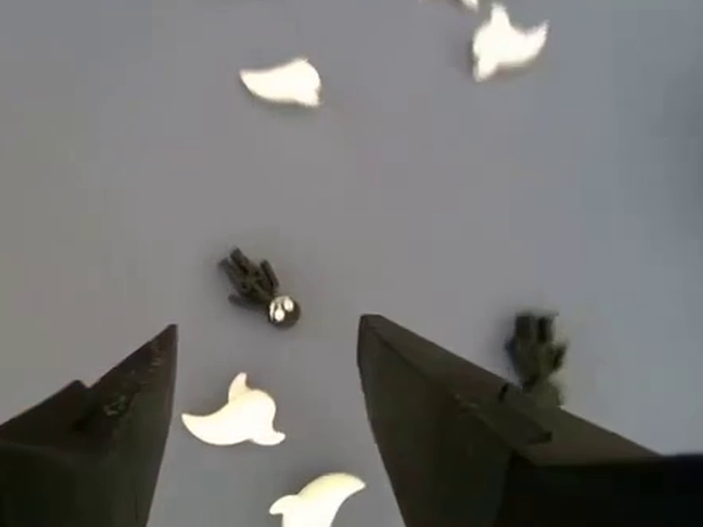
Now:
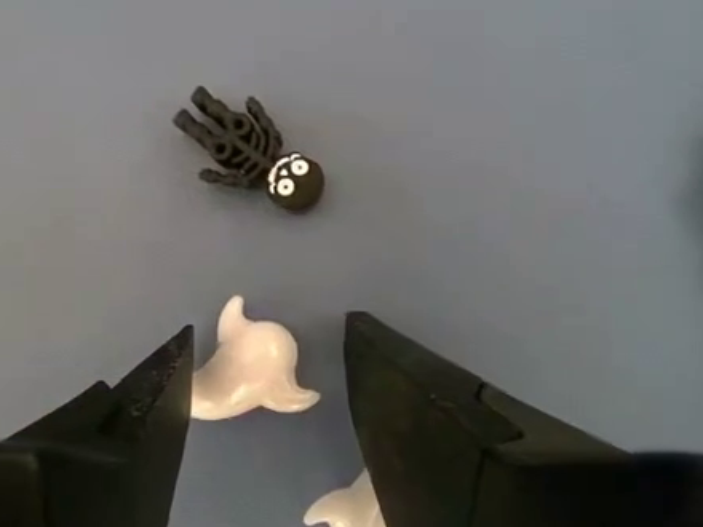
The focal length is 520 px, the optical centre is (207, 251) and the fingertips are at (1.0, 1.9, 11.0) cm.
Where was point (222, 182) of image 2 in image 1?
[241, 306]
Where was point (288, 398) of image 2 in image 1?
[266, 436]
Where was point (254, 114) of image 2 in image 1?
[265, 270]
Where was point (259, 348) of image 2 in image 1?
[253, 406]
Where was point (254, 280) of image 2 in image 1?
[253, 365]
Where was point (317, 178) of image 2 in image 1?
[296, 312]
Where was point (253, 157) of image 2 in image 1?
[263, 294]
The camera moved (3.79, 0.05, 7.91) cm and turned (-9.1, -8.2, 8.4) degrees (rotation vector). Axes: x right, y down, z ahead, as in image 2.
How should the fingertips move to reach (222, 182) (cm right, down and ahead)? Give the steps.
In image 1: (241, 306)
Lens distortion: small
With the camera's turn undone = (241, 306) rotated by (9.1, 8.2, -8.4) degrees = (318, 212)
Parallax in x = 318 − 222 = 96 px
Pixels from centre = 318 − 207 = 111 px
Depth = (focal length × move right − pixels from centre × move ahead) ÷ parallax = (520 × 3.79 − 111 × 7.91) ÷ 96 = (1970.8 − 878.01) ÷ 96 = 1092.79 ÷ 96 = 11.4 cm
Right of the camera = (x − centre x) × depth ÷ focal length = (222 − 207) × 11.4 ÷ 520 = 0.3 cm
Down from the camera = (y − centre y) × depth ÷ focal length = (182 − 251) × 11.4 ÷ 520 = -1.5 cm
Offset = (right, down, depth) − fingertips = (0.3, -1.5, 11.4) − (1.0, 1.9, 11.0) = (-0.7, -3.4, 0.4) cm
Would closing now pinch that exact spot? no
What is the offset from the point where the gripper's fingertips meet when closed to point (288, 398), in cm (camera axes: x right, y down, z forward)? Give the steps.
In image 1: (266, 436)
Lens distortion: small
With the camera's turn undone = (266, 436) rotated by (9.1, 8.2, -8.4) degrees = (359, 336)
Parallax in x = 359 − 288 = 71 px
Pixels from centre = 359 − 207 = 152 px
Depth = (focal length × move right − pixels from centre × move ahead) ÷ parallax = (520 × 3.79 − 152 × 7.91) ÷ 71 = (1970.8 − 1202.32) ÷ 71 = 768.48 ÷ 71 = 10.8 cm
Right of the camera = (x − centre x) × depth ÷ focal length = (288 − 207) × 10.8 ÷ 520 = 1.7 cm
Down from the camera = (y − centre y) × depth ÷ focal length = (398 − 251) × 10.8 ÷ 520 = 3.1 cm
Offset = (right, down, depth) − fingertips = (1.7, 3.1, 10.8) − (1.0, 1.9, 11.0) = (0.7, 1.2, -0.2) cm
Would closing now pinch that exact spot? maybe
